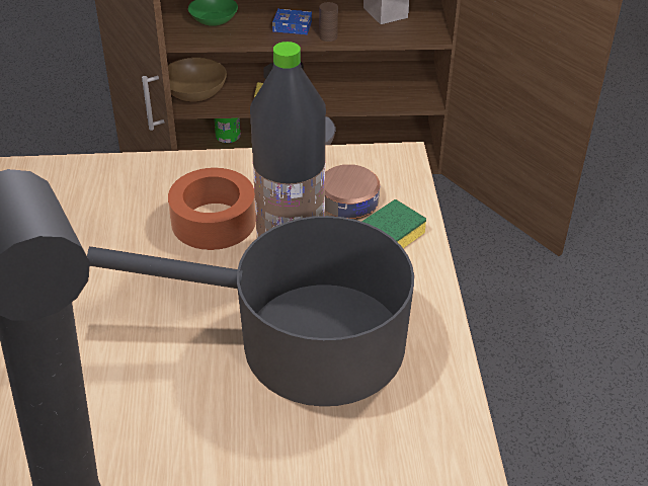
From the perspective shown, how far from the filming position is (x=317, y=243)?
1191mm

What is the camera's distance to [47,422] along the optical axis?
73.1 centimetres

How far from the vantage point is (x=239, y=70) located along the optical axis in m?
2.740

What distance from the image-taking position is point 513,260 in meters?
2.488

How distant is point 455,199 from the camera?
8.743 feet

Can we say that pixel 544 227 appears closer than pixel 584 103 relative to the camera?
No

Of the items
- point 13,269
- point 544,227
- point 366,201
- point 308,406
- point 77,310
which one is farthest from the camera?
point 544,227

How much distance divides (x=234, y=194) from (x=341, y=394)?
0.370m

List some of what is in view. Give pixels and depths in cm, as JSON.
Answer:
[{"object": "pot", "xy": [309, 299], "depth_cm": 121.9}, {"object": "bottle", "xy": [288, 143], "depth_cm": 110.9}, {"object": "can", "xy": [350, 191], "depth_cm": 132.7}]

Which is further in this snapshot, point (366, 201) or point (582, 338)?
point (582, 338)

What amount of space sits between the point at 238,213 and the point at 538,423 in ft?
3.620

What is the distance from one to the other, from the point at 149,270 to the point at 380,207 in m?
0.397

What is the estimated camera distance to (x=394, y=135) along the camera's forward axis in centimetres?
286.0

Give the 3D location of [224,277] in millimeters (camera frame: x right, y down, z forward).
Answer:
(-112, 39, 1090)

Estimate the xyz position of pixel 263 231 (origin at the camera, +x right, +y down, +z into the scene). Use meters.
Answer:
(-0.076, -0.015, 1.219)

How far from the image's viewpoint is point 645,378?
7.234ft

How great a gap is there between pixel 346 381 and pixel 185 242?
34.2cm

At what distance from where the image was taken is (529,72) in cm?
229.9
